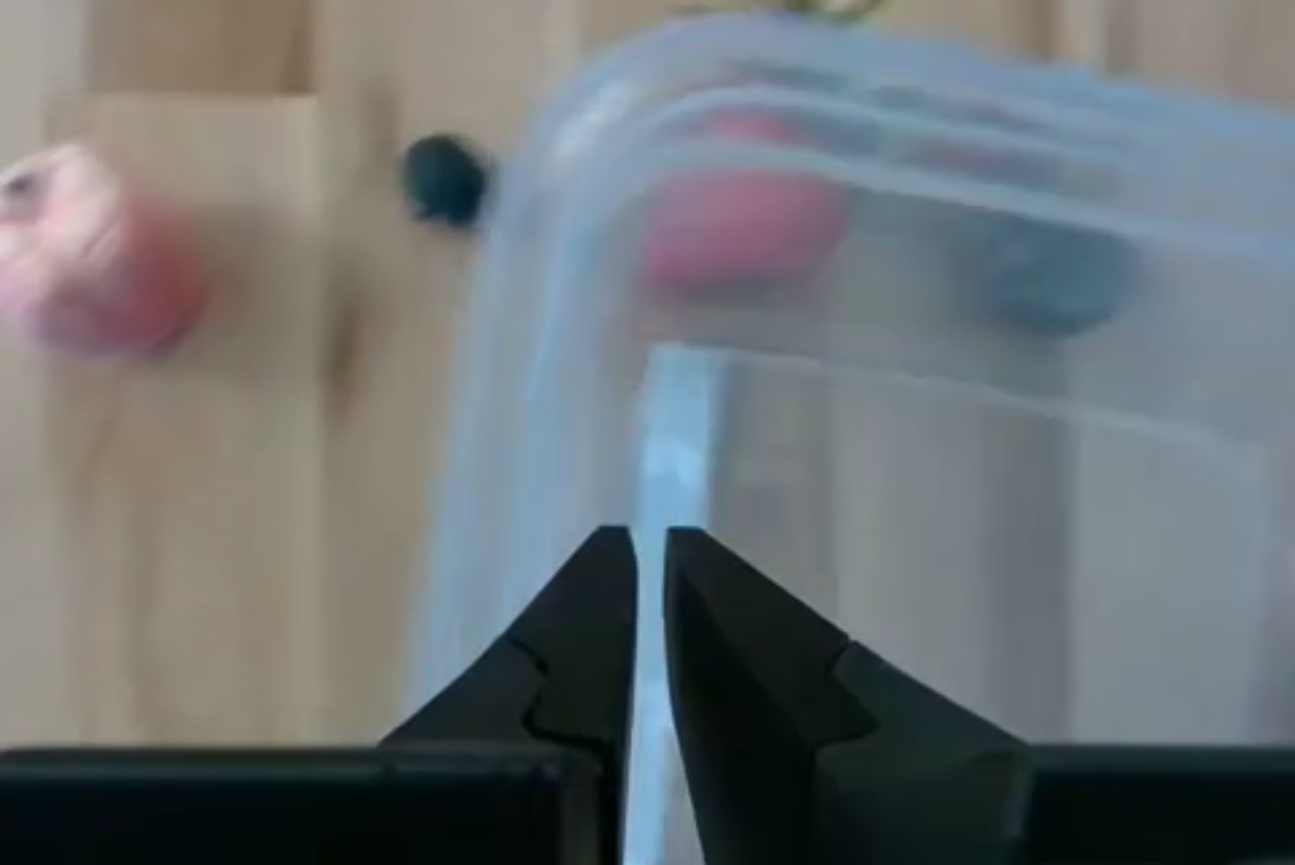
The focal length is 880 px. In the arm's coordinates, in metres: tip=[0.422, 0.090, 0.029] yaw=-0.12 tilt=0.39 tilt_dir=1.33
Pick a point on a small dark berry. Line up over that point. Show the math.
Small dark berry: pixel (448, 172)
Going straight down, the gripper lands at: (635, 543)
Gap right in the image ~ -0.030 m
Gap up in the image ~ 0.061 m
Image right, in the arm's axes = (cos(yaw), sin(yaw)) = (cos(-0.12), sin(-0.12)) = (0.993, -0.120)
Image up, in the arm's axes = (-sin(yaw), cos(yaw)) = (0.120, 0.993)
Move = gap right * image right + gap up * image up = -0.030 * (0.993, -0.120) + 0.061 * (0.120, 0.993) = (-0.022, 0.064) m
Goal = tip + move = (0.422, 0.090) + (-0.022, 0.064) = (0.400, 0.154) m
Distance to move = sqrt((-0.022)**2 + 0.064**2) = 0.068 m
Lined up to begin with (within 0.02 m)? 0.068 >= 0.02, so no
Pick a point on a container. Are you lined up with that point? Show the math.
Container: pixel (1025, 383)
Going straight down, the gripper lands at: (635, 543)
Gap right in the image ~ 0.071 m
Gap up in the image ~ 0.028 m
Image right, in the arm's axes = (cos(yaw), sin(yaw)) = (cos(-0.12), sin(-0.12)) = (0.993, -0.120)
Image up, in the arm's axes = (-sin(yaw), cos(yaw)) = (0.120, 0.993)
Move = gap right * image right + gap up * image up = 0.071 * (0.993, -0.120) + 0.028 * (0.120, 0.993) = (0.074, 0.019) m
Goal = tip + move = (0.422, 0.090) + (0.074, 0.019) = (0.496, 0.109) m
Distance to move = sqrt(0.074**2 + 0.019**2) = 0.076 m
Lined up (within 0.02 m)? 0.076 >= 0.02, so no
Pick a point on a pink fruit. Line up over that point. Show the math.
Pink fruit: pixel (74, 253)
Going straight down, the gripper lands at: (635, 543)
Gap right in the image ~ -0.086 m
Gap up in the image ~ 0.046 m
Image right, in the arm's axes = (cos(yaw), sin(yaw)) = (cos(-0.12), sin(-0.12)) = (0.993, -0.120)
Image up, in the arm's axes = (-sin(yaw), cos(yaw)) = (0.120, 0.993)
Move = gap right * image right + gap up * image up = -0.086 * (0.993, -0.120) + 0.046 * (0.120, 0.993) = (-0.080, 0.056) m
Goal = tip + move = (0.422, 0.090) + (-0.080, 0.056) = (0.342, 0.146) m
Distance to move = sqrt((-0.080)**2 + 0.056**2) = 0.098 m
Lined up to begin with (within 0.02 m)? 0.098 >= 0.02, so no
